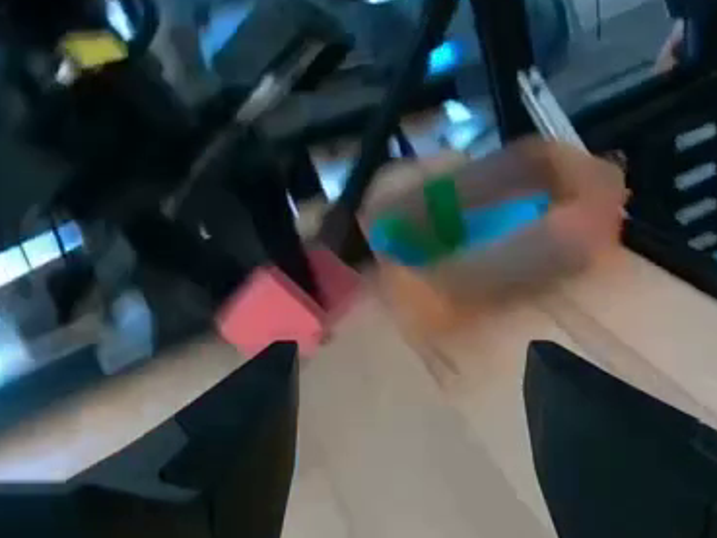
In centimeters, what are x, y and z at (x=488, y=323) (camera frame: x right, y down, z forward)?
(9.6, 4.0, 47.3)

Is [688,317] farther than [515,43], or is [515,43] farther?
[515,43]

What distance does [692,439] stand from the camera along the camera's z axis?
0.071 metres

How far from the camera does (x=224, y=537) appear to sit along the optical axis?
0.063 metres

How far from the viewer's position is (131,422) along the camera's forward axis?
1.659ft

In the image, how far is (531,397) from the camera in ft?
0.328

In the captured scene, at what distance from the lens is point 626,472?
7.3 centimetres

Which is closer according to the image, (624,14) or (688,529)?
(688,529)

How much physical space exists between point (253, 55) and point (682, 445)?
0.610 feet

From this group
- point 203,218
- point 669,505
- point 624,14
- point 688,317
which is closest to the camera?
point 669,505

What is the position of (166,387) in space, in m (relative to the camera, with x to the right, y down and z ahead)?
(-0.165, 0.101, 0.532)

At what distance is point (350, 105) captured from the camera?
2.755 feet

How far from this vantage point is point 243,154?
226 mm

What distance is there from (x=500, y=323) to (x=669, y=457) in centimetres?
40.9

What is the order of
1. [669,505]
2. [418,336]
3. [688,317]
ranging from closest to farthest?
[669,505]
[688,317]
[418,336]

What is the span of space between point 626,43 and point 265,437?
310.9 cm

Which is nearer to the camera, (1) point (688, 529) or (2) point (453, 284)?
(1) point (688, 529)

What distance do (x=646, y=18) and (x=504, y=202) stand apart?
2895mm

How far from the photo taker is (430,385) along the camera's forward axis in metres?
0.439

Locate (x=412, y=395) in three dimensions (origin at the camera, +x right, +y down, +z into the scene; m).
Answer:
(0.037, 0.087, 0.435)

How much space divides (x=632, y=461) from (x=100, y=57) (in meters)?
0.217

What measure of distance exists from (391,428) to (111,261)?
0.239 meters

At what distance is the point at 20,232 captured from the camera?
194mm
